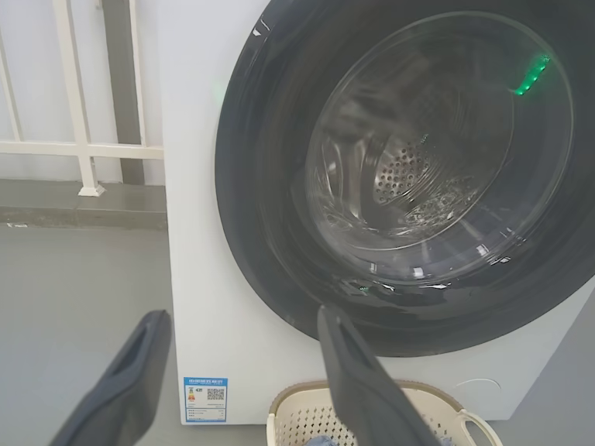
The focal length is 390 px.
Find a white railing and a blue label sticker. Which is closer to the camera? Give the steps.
White railing: pixel (80, 149), depth ≈ 106.0 cm
Blue label sticker: pixel (204, 389), depth ≈ 57.0 cm
Comparison: 57.0 < 106.0
Closer: blue label sticker
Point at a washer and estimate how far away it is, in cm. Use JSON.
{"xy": [421, 126], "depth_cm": 44.2}
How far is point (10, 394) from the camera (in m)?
0.654
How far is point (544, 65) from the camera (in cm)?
36.9
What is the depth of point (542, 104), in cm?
40.4
